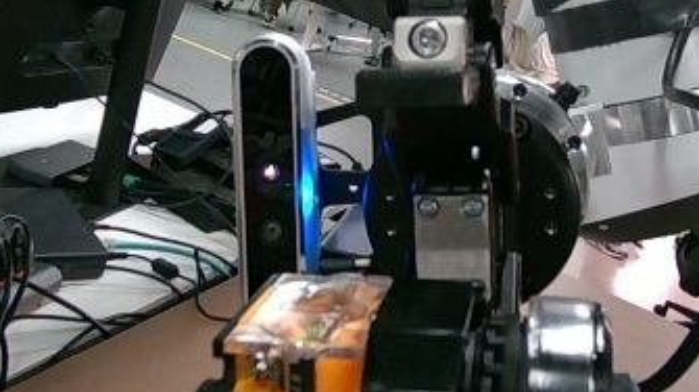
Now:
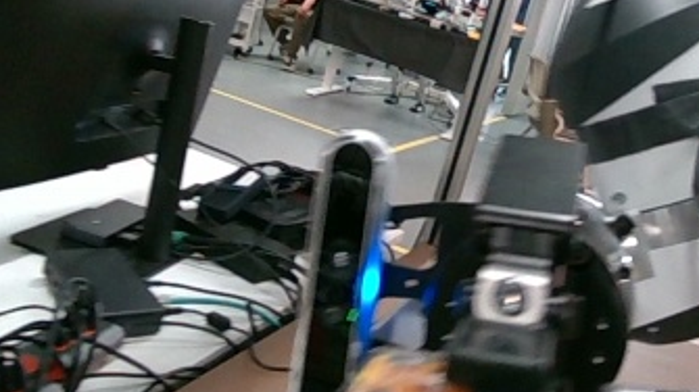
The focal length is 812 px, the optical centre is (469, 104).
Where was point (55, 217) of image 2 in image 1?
[1, 155]
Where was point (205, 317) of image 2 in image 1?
[151, 264]
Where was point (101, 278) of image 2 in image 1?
[41, 218]
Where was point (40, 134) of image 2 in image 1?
out of view
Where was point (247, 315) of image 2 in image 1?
[194, 263]
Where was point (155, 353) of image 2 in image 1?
[94, 297]
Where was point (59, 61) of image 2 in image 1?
out of view
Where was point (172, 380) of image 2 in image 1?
[109, 325]
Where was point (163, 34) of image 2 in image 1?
out of view
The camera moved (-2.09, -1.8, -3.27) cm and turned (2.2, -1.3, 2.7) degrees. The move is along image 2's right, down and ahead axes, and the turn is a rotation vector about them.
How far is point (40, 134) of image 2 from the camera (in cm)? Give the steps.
Same point in image 1: out of view, so can't triangulate
Depth by eye ≈ 89.0 cm
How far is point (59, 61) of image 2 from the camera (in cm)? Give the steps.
Same point in image 1: out of view, so can't triangulate
Depth by eye ≈ 86.9 cm
